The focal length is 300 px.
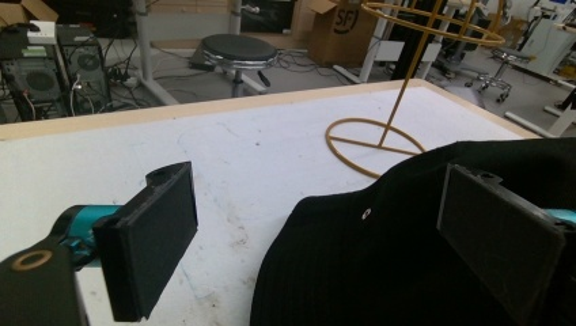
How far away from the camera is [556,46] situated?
12.208 feet

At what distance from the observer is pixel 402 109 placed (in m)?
0.57

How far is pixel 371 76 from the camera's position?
266.4 cm

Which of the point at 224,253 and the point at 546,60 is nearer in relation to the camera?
the point at 224,253

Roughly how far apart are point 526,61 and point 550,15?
6.115ft

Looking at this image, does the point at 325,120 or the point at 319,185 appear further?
the point at 325,120

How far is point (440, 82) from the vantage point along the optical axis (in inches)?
116.62

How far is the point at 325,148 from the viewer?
408 millimetres

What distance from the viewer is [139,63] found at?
1.89 m

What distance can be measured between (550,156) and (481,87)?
3.52 meters

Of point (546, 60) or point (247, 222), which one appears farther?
point (546, 60)

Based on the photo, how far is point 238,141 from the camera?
382mm

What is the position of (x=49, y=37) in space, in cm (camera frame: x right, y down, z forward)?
(-94.6, -49.7, 116.3)

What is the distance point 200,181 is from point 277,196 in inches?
3.27

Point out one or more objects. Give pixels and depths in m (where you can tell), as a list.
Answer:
- hat (409, 238): 0.160 m
- stand (396, 132)

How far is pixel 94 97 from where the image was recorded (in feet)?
4.60

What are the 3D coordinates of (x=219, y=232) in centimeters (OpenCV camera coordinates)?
(-6.0, 6.3, 26.1)

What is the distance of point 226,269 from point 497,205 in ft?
0.67
